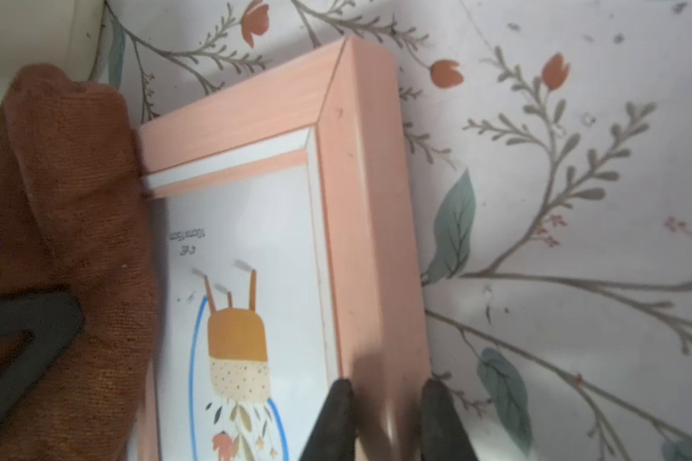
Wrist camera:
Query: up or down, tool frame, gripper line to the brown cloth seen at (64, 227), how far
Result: In the tool frame, the up-or-down offset from the tool line to the brown cloth is 1.4 cm up.
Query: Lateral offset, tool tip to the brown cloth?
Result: The left/right gap between the gripper fingers and the brown cloth measures 11.2 cm left.
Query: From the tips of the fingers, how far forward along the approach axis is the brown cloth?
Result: Projected onto the approach axis, the distance from the fingertips to the brown cloth comes to 5.1 cm.
